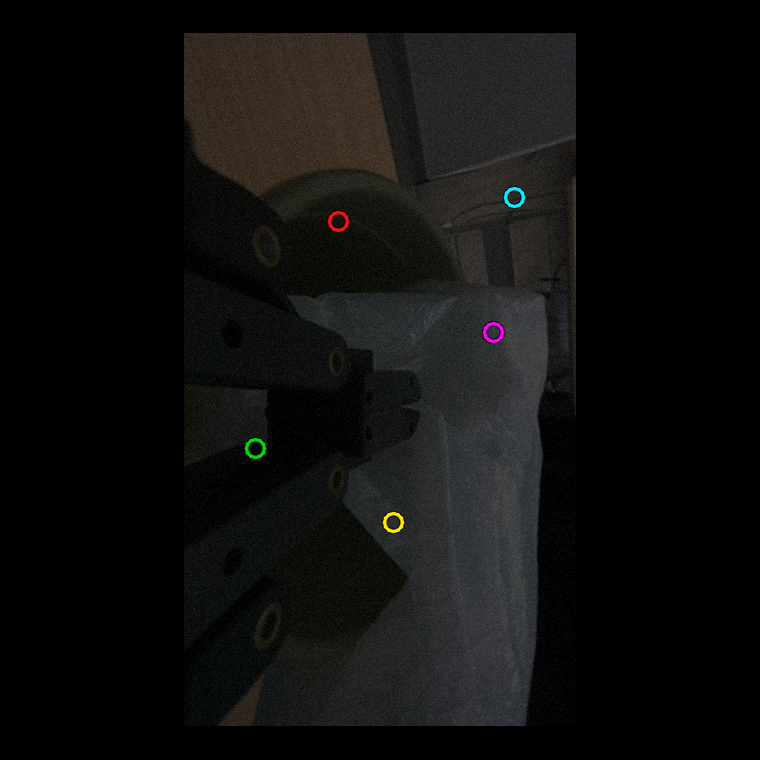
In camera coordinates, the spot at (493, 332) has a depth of 16.4 cm.
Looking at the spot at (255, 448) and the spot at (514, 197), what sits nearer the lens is the spot at (255, 448).
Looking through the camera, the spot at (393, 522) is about 13.5 cm away.
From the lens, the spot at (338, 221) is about 17.9 cm away.
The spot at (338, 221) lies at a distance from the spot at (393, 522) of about 14.4 cm.
